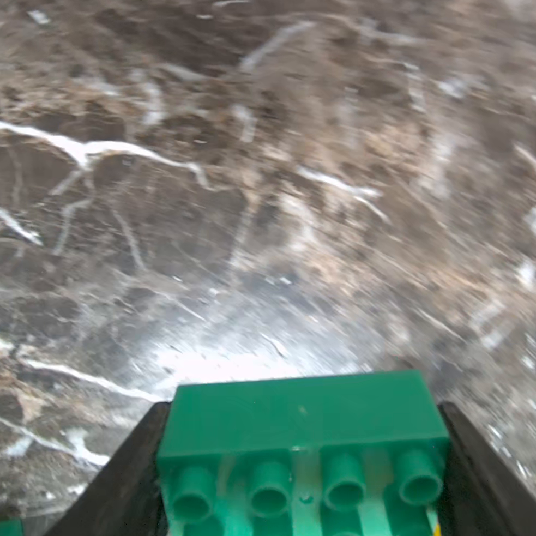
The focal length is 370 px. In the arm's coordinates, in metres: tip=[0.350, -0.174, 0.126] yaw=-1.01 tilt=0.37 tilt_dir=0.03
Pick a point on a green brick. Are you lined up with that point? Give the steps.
Green brick: pixel (303, 460)
Spot straight below the gripper: (300, 423)
Error right in the image ~ -0.002 m
Error up in the image ~ 0.004 m
Image right, in the arm's axes = (cos(yaw), sin(yaw)) = (cos(-1.01), sin(-1.01)) = (0.532, -0.847)
Image up, in the arm's axes = (-sin(yaw), cos(yaw)) = (0.847, 0.532)
Move = error right * image right + error up * image up = -0.002 * (0.532, -0.847) + 0.004 * (0.847, 0.532) = (0.002, 0.004) m
Target = tip + move = (0.350, -0.174) + (0.002, 0.004) = (0.352, -0.170) m
Length of the move = sqrt(0.002**2 + 0.004**2) = 0.004 m
Lined up (within 0.02 m)? 0.004 < 0.02, so yes
